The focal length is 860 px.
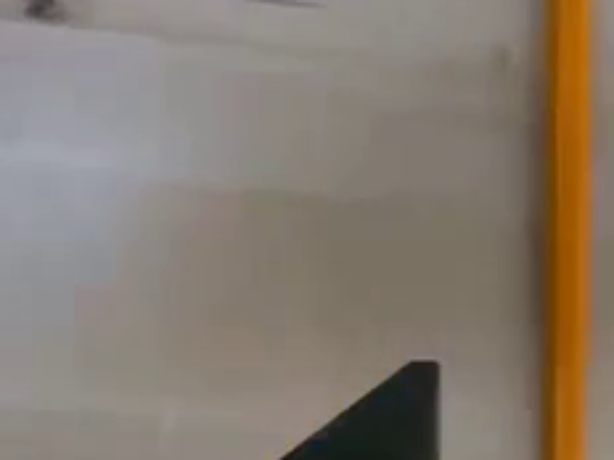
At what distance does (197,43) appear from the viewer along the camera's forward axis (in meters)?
0.151

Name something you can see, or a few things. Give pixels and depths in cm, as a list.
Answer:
- counter [48,252]: 16.2 cm
- orange pencil [572,305]: 14.2 cm

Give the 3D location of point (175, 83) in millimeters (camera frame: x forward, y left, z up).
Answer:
(153, 21, 24)

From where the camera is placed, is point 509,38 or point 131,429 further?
point 131,429

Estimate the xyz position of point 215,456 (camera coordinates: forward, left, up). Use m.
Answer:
(0.162, 0.016, -0.041)

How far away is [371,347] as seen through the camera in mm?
153

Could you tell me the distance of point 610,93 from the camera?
0.137m

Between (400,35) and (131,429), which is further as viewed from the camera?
(131,429)

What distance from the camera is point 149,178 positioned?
0.513 ft

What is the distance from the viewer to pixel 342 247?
0.151 meters

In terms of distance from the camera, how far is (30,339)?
166mm

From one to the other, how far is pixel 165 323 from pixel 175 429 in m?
0.020

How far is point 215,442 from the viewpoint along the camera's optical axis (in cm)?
16.2

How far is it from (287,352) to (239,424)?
0.016 metres

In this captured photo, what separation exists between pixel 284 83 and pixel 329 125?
10mm

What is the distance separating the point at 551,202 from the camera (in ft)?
0.465
